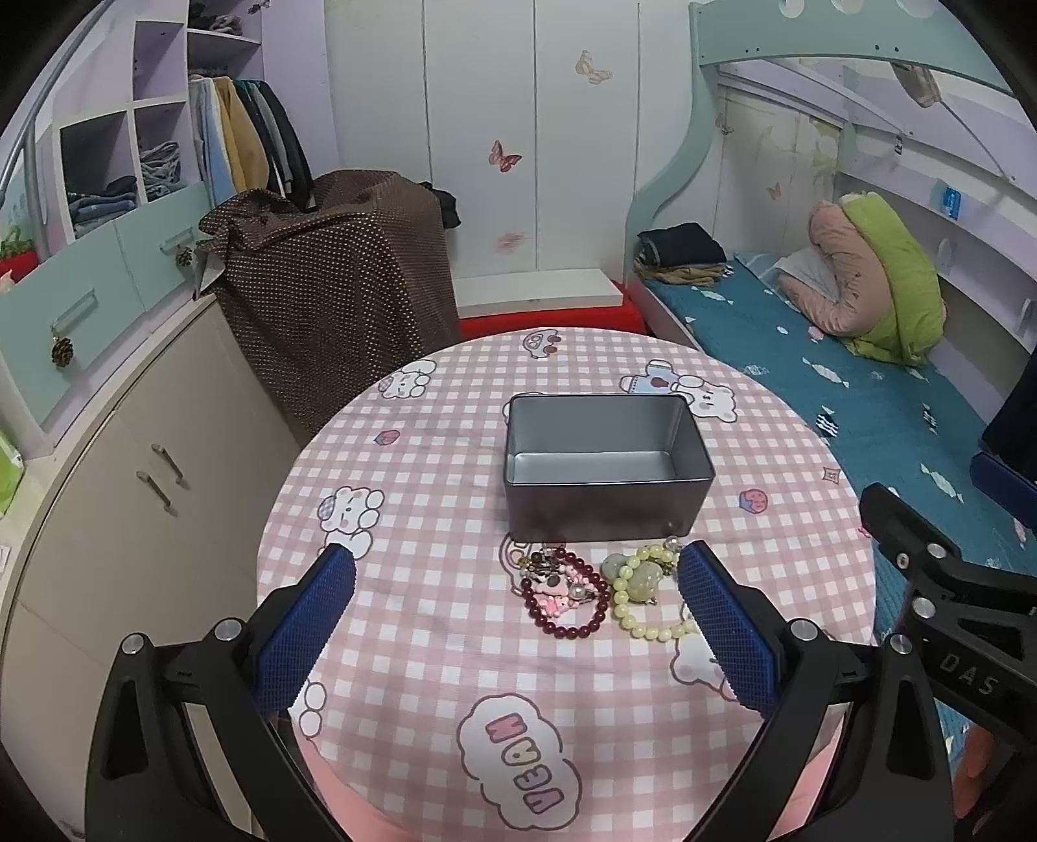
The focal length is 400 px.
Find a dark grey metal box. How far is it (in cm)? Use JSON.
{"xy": [592, 466], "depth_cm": 35.1}
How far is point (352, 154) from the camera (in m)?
1.140
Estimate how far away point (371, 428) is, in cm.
40.6
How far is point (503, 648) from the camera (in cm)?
23.7
